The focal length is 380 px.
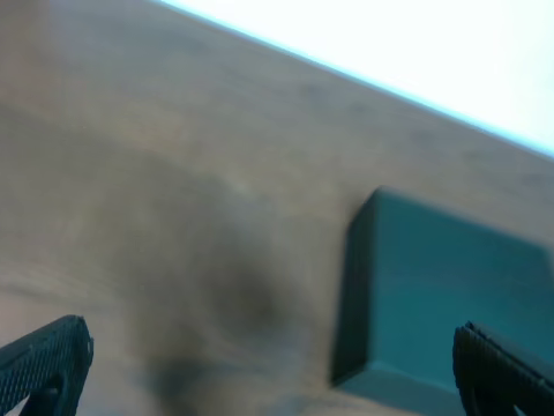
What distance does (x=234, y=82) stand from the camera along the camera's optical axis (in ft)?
1.791

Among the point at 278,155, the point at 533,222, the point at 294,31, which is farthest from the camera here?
the point at 294,31

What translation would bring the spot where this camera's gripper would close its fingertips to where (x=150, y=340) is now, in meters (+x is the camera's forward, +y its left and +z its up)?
(0.212, 0.103, -0.075)

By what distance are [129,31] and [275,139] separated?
11.16 inches

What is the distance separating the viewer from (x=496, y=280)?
0.333m

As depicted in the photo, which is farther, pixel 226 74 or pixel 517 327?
pixel 226 74

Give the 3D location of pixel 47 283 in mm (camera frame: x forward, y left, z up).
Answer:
(312, 193, -64)

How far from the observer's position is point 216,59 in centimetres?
56.9

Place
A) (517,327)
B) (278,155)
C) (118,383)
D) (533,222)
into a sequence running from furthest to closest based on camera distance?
(533,222) > (278,155) > (517,327) > (118,383)

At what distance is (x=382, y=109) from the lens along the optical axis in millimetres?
607

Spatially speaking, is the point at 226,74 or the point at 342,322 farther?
the point at 226,74

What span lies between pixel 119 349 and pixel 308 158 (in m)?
0.310

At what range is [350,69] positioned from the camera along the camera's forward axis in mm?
655

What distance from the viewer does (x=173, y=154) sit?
432mm

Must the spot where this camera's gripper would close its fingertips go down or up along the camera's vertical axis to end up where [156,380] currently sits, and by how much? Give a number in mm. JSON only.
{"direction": "down", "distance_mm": 101}

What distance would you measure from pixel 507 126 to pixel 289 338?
592mm

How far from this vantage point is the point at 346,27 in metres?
0.621

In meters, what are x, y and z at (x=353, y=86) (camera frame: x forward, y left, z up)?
(0.625, -0.128, 0.203)

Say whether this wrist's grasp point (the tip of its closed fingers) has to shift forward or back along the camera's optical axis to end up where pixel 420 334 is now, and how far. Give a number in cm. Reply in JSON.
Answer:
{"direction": "forward", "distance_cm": 18.6}

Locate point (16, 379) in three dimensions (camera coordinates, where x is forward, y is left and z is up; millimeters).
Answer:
(69, 49, -32)

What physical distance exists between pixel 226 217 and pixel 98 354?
17.3 cm

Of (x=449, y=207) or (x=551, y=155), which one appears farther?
(x=551, y=155)

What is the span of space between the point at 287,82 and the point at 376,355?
0.439 meters

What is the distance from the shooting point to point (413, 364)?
0.874 ft

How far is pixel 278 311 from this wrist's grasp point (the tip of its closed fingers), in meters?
0.264

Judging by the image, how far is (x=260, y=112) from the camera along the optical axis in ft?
1.702

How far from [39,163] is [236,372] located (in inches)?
11.21
